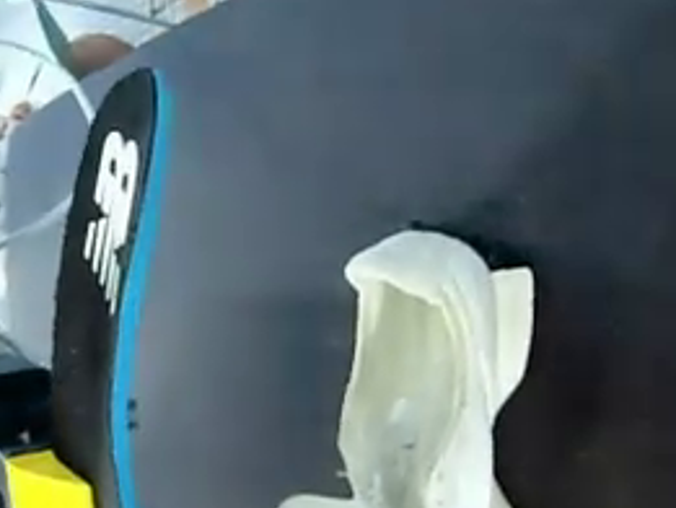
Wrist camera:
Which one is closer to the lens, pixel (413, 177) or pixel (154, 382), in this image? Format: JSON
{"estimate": "pixel (413, 177)"}
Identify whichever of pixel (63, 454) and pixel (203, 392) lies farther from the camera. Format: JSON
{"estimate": "pixel (203, 392)"}
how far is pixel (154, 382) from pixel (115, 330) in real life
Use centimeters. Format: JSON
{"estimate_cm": 47.7}
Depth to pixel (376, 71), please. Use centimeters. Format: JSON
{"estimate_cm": 42.5}
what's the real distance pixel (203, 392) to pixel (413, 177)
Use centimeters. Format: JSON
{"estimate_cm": 30.1}
